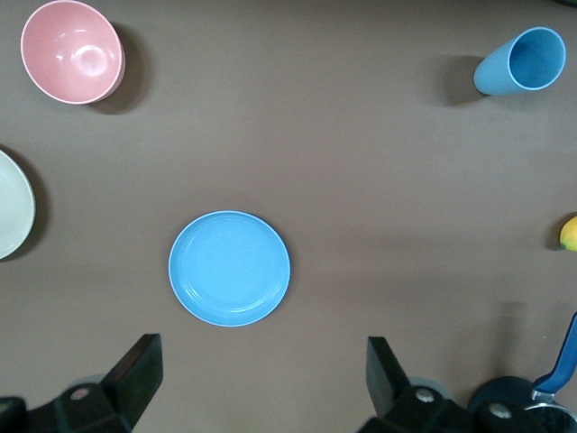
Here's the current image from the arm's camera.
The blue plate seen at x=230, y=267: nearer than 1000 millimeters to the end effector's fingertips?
Yes

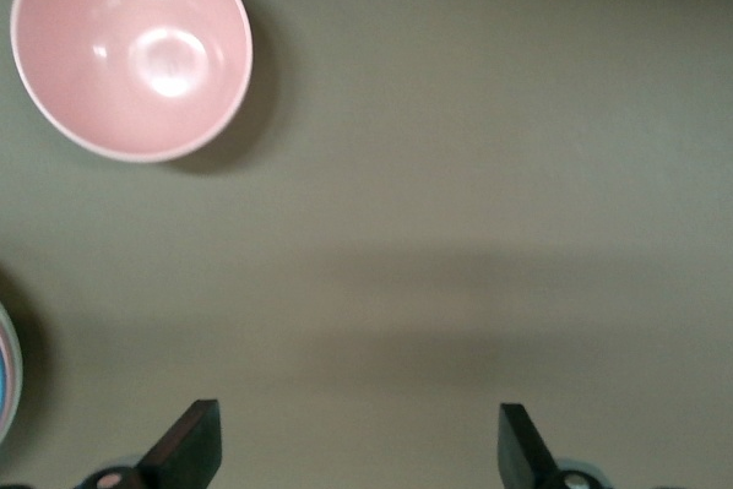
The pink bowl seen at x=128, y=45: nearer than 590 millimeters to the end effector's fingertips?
Yes

